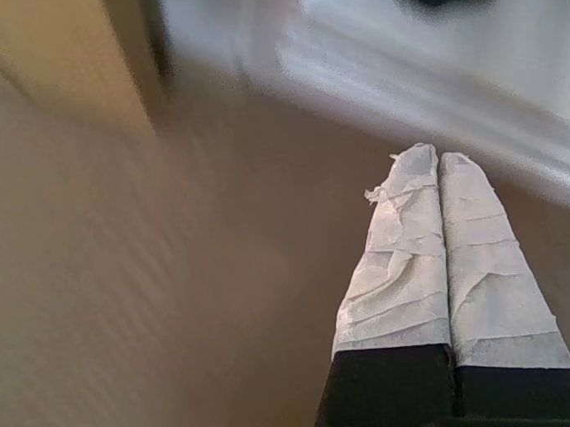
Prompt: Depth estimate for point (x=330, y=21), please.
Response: 0.745 m

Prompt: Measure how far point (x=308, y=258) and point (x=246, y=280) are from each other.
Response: 0.091 m

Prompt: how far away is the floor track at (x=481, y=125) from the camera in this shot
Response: 0.770 m

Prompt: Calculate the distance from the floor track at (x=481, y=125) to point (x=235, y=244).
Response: 0.398 m

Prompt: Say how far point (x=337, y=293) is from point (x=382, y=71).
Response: 0.327 m

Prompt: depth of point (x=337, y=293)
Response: 0.780 m

